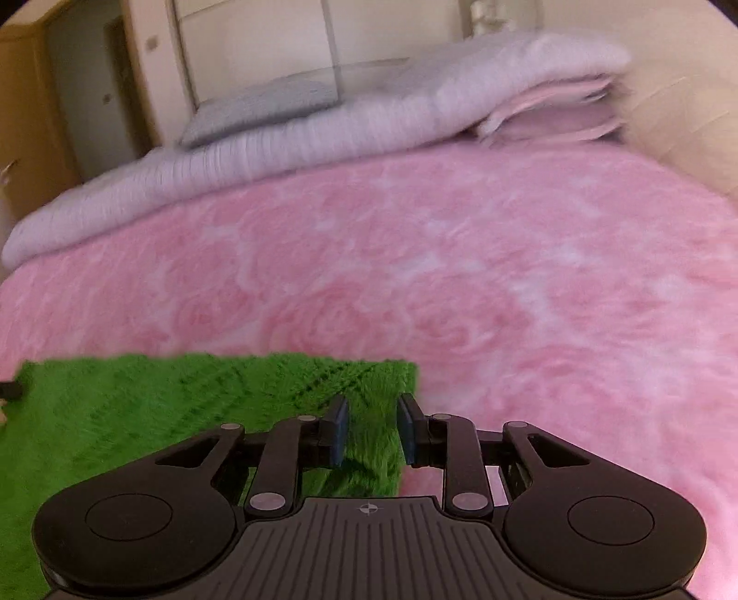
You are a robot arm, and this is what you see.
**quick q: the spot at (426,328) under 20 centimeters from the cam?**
no

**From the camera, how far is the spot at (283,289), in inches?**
The spot at (283,289) sits about 14.5 inches away.

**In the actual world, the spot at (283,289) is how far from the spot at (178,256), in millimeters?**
About 264 millimeters apart.

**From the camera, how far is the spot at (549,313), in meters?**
I'd estimate 0.266 meters.

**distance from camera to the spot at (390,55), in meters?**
I'd estimate 1.570 meters.

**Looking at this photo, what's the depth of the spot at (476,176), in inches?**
It's about 21.3 inches away.

